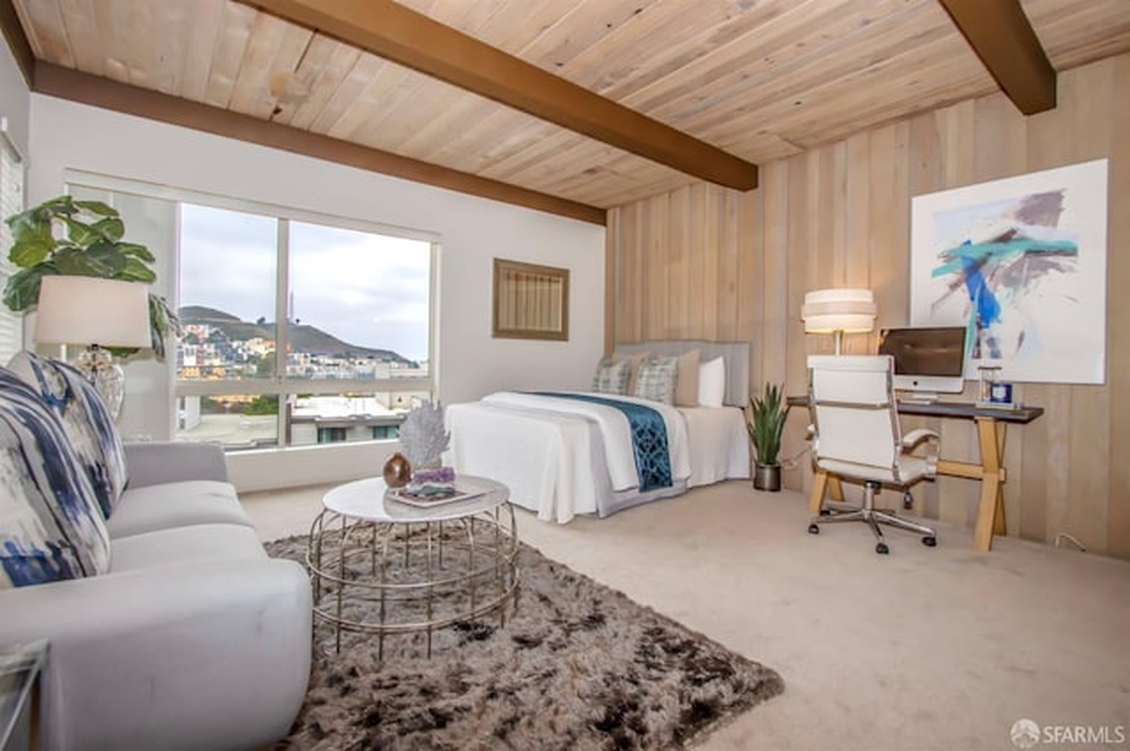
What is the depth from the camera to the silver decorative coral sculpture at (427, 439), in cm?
219.1
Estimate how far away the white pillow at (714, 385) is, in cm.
448.0
